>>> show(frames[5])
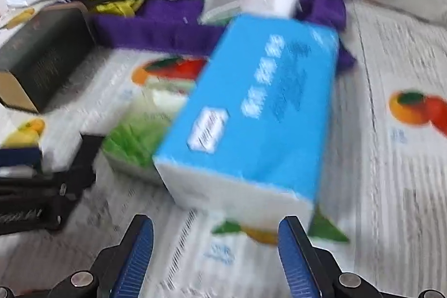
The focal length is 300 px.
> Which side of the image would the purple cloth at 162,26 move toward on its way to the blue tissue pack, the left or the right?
Right.
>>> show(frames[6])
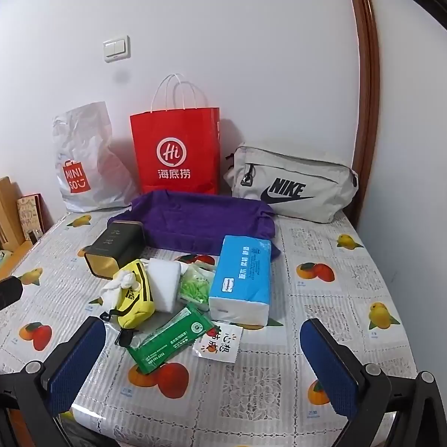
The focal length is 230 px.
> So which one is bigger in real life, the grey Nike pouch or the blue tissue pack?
The grey Nike pouch.
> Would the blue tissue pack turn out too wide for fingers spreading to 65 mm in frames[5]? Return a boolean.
True
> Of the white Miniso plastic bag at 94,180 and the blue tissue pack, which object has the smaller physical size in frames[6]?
The blue tissue pack.
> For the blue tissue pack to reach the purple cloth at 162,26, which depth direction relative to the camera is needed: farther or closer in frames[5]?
Farther.
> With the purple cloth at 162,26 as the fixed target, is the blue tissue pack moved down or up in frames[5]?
Up.
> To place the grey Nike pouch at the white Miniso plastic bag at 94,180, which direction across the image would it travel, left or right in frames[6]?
Left.
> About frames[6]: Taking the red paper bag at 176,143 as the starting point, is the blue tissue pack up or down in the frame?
Down.
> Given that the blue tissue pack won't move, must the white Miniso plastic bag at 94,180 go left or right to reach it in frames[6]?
Right.
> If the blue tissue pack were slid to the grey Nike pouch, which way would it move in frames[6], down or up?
Up.
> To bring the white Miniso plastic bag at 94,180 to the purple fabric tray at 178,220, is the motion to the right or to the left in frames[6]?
Right.
